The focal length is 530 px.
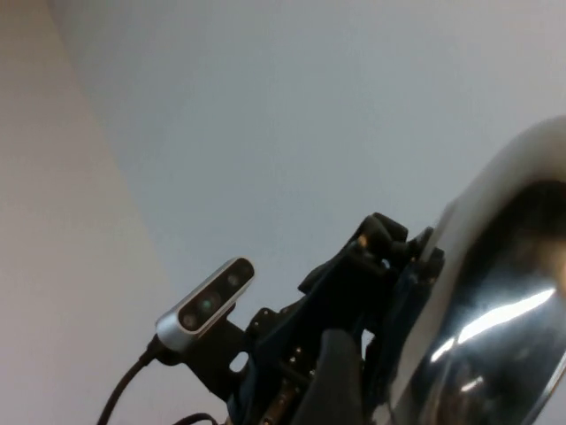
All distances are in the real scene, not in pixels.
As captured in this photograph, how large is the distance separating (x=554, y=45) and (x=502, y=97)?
8.5cm

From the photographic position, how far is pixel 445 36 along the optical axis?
76.4 centimetres

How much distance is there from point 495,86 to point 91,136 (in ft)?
3.062

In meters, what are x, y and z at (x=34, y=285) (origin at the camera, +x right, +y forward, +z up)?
(-0.490, 1.076, -0.122)

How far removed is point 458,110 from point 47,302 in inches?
33.02

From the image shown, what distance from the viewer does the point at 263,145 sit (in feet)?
3.244

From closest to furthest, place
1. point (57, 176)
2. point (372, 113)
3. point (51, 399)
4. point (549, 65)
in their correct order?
point (549, 65) < point (372, 113) < point (51, 399) < point (57, 176)

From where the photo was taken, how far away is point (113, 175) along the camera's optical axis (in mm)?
1269

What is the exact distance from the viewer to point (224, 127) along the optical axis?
1051 mm

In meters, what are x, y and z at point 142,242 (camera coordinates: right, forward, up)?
(-0.314, 1.219, -0.041)

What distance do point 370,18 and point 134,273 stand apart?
711mm

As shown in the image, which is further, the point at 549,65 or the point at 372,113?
the point at 372,113

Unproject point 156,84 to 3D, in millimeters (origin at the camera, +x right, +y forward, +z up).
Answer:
(-271, 1174, 304)

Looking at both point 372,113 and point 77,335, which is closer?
point 372,113

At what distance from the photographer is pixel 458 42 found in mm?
752

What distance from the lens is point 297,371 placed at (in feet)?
0.889

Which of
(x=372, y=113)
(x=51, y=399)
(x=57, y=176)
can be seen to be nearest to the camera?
(x=372, y=113)

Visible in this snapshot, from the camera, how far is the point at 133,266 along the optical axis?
1.182 m

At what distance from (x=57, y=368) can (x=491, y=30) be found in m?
0.933

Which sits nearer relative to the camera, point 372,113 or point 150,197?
point 372,113

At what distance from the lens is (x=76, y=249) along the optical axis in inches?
45.05

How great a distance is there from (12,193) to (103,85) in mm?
346

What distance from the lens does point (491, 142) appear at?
72.8 cm
